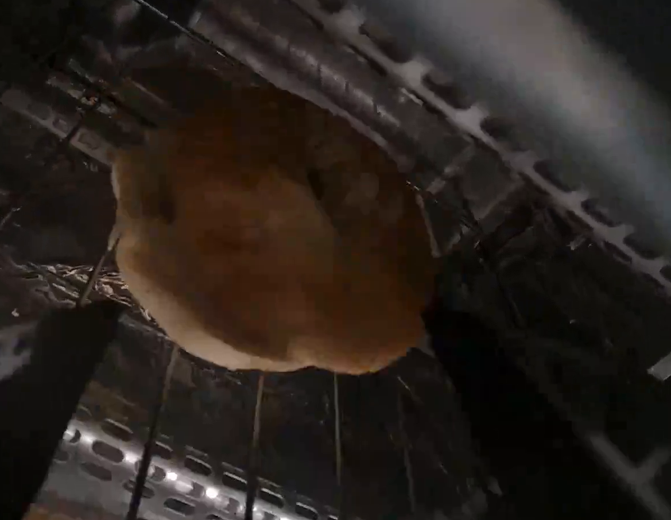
Could you estimate how far the spot at pixel (x=134, y=460) is from the camera, in cm? A rough figure will do. Leave out the unit.
=> 17
the depth at the bagel at (x=272, y=239), in cm? A rough figure will do. Leave out the unit.
=> 14
please estimate depth for the spot at pixel (x=199, y=42)
Answer in cm. A rough figure will do. Leave out the unit.
=> 31
whats closer to the camera the spot at pixel (x=547, y=295) or the spot at pixel (x=38, y=209)
=> spot at pixel (x=38, y=209)
which is deeper the spot at pixel (x=290, y=421) or the spot at pixel (x=399, y=61)
=> spot at pixel (x=290, y=421)
Give me the range from the camera to the spot at pixel (x=125, y=112). Answer in cm. A rough figure will do. Leave out the unit.
=> 29
What is the Euclidean distance between the bagel at (x=272, y=239) and the spot at pixel (x=134, y=460), in cm? A rough figure will do. Leave out the unit.
=> 9
